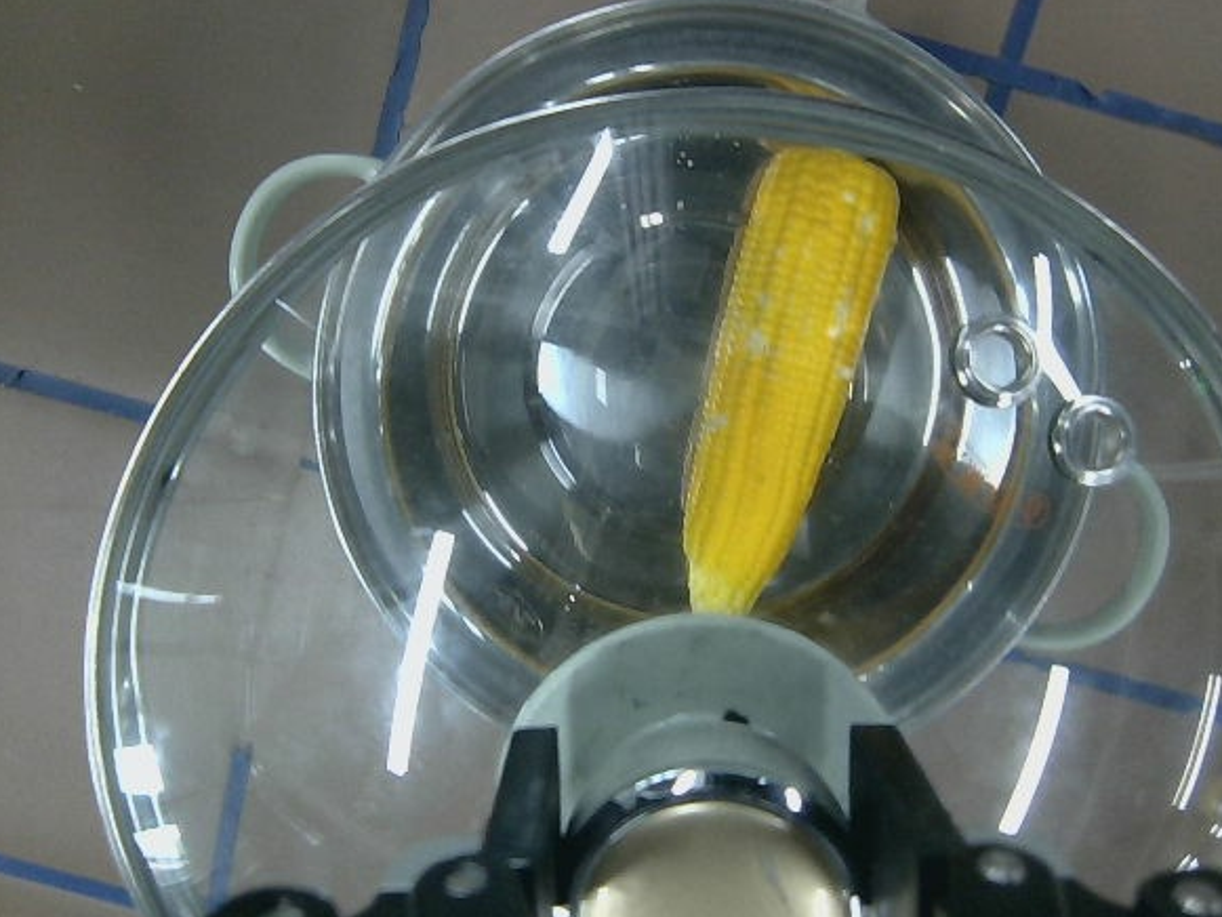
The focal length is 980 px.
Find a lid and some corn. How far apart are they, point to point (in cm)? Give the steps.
Lid: at (1054, 518), depth ~ 30.3 cm
Corn: at (817, 245), depth ~ 31.9 cm
Difference in the image plane ~ 11.2 cm
Depth difference = 31.9 - 30.3 = 1.6 cm
Distance = sqrt(difference in the image plane**2 + depth difference**2) = sqrt(11.2**2 + 1.6**2) = 11.3 cm
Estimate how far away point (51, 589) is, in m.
0.453
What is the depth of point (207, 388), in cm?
18.8
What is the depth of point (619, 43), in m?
0.284
